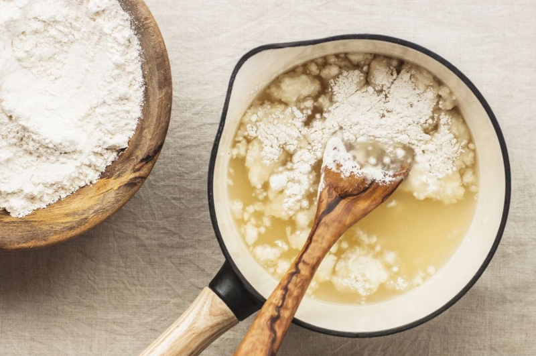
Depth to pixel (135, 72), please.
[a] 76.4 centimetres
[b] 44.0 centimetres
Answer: [b]
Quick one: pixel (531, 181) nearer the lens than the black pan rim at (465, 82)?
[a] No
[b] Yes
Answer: [a]
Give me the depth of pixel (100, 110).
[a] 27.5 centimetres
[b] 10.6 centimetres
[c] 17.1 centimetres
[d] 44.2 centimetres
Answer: [d]
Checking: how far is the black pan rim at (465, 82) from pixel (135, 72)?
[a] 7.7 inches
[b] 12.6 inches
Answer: [a]
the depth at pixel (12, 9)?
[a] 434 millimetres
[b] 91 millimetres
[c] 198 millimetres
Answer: [a]
